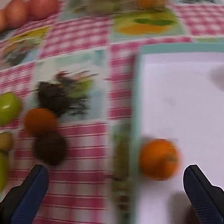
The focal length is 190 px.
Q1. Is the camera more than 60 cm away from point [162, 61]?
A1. no

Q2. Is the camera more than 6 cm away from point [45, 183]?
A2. yes

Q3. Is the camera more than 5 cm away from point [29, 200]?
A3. yes

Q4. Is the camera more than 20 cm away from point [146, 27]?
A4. yes

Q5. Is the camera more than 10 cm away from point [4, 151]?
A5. yes

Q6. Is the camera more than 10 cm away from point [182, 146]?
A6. yes

